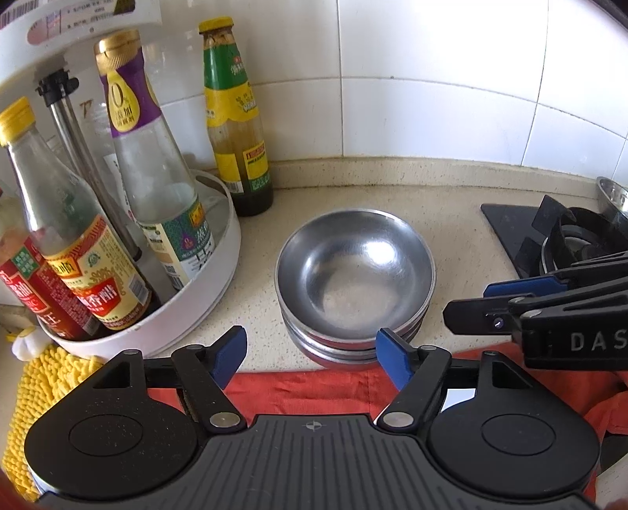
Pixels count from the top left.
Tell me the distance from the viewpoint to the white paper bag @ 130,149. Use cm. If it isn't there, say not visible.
not visible
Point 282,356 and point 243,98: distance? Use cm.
27.6 cm
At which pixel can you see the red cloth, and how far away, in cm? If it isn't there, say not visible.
306,387, 23.2 cm
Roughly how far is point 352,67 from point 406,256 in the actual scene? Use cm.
27.1 cm
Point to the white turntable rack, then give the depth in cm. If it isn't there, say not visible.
165,322, 23.6 cm
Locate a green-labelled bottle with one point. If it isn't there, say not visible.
236,130
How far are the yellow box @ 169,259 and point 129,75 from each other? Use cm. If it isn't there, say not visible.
not visible
